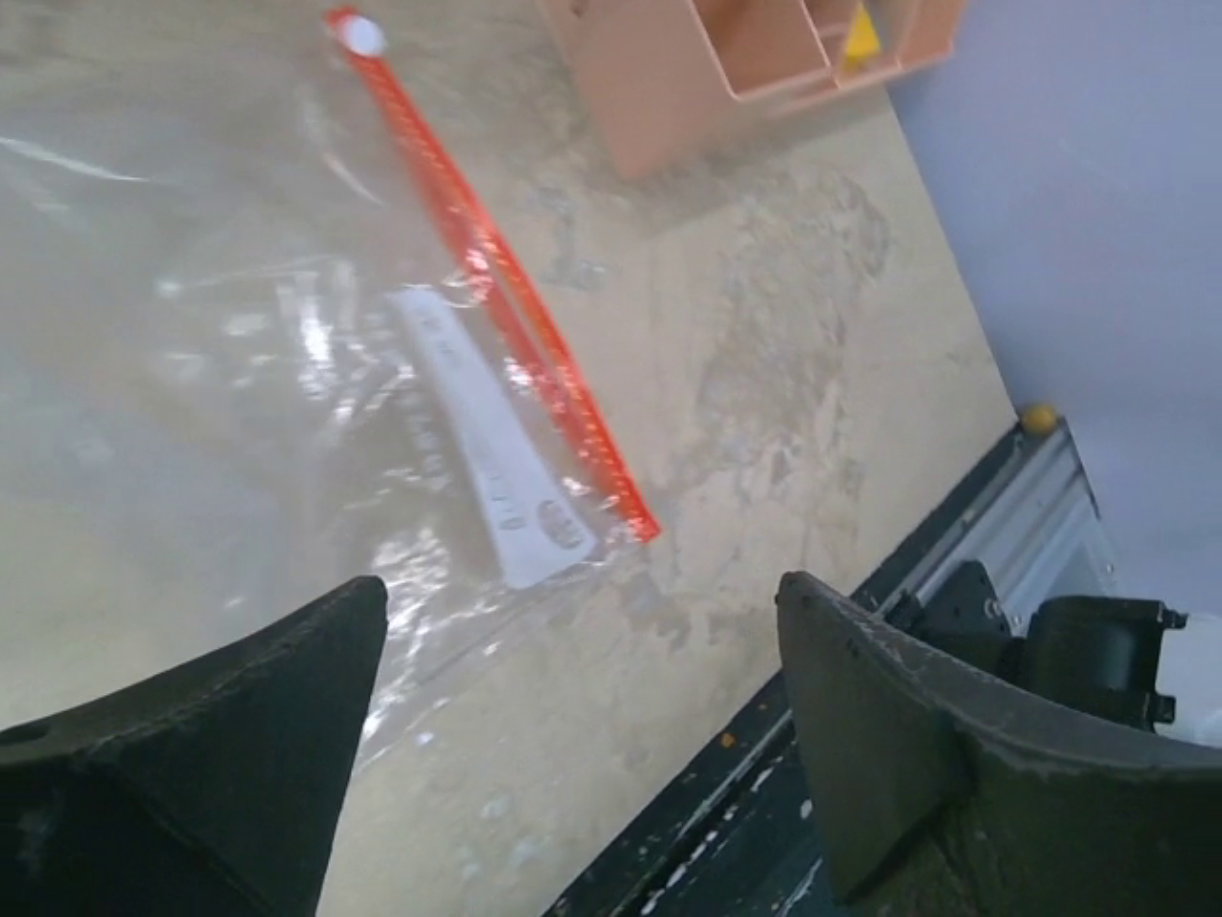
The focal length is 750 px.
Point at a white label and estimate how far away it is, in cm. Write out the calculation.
Pixel: (537, 530)
Edge pixels: (447, 302), (555, 572)
Size in the image = √((555 − 447)² + (572 − 302)²) = 291 px
Physical size ≈ 13.3 cm
Depth = focal length × physical size / size in the image = 750 × 13.3 / 291 = 34.3 cm
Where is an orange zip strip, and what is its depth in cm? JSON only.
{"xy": [468, 230], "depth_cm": 34.6}
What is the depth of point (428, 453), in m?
0.321
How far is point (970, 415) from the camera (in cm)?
57.4
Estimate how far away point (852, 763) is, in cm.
10.4
